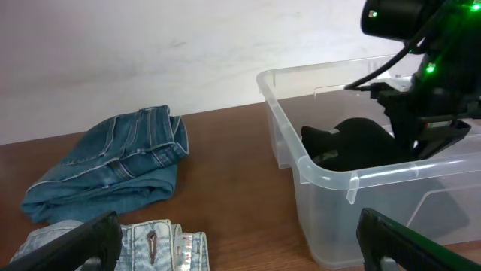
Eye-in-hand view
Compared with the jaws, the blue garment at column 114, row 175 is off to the left.
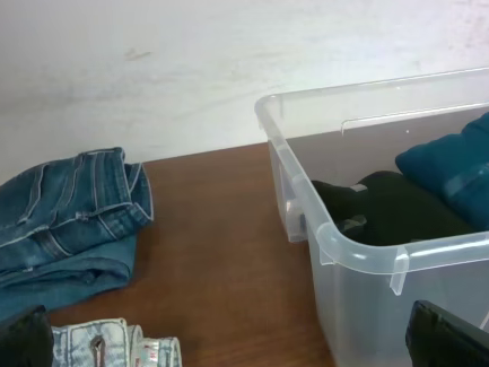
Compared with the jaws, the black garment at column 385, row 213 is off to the right.
